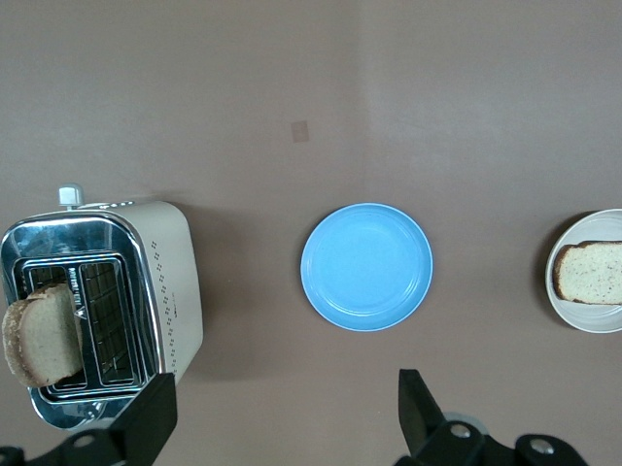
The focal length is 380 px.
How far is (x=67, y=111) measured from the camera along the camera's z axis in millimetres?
537

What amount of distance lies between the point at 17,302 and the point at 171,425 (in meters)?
0.333

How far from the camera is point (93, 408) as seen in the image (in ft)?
1.375

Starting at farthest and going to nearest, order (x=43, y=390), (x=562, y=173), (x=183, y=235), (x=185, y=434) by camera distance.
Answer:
(x=185, y=434)
(x=562, y=173)
(x=183, y=235)
(x=43, y=390)

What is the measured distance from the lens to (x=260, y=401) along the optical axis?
0.620 metres

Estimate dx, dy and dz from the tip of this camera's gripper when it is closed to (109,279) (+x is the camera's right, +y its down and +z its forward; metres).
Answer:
(-0.223, -0.014, 0.262)

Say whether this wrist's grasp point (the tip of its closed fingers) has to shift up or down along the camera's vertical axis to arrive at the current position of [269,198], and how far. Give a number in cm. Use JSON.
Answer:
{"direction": "up", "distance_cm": 12.0}

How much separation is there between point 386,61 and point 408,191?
0.191 m

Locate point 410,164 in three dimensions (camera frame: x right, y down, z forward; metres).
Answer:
(0.144, -0.109, 0.564)

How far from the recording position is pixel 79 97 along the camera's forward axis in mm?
535

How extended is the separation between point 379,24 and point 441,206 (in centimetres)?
27.8

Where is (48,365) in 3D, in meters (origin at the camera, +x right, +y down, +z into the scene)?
(-0.275, 0.133, 0.386)

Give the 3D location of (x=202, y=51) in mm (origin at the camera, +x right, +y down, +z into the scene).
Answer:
(-158, -262, 529)

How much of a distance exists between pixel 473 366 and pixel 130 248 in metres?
0.549

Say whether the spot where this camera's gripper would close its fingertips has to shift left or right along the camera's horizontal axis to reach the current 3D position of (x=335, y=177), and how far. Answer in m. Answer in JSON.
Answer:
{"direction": "right", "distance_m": 0.043}

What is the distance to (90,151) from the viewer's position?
1.795 feet

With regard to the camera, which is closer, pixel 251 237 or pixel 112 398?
pixel 112 398

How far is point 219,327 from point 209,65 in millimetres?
393

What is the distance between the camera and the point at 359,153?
0.559 metres

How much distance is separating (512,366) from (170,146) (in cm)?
64.8

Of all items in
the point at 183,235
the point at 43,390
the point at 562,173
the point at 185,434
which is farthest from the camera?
the point at 185,434

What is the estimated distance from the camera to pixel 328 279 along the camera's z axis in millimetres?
580

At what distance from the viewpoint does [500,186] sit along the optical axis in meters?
0.573

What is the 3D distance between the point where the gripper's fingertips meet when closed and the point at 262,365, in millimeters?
474

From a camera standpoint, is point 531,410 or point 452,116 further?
point 531,410

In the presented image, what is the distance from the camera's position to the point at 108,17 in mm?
518

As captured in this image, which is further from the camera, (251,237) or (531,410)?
(531,410)
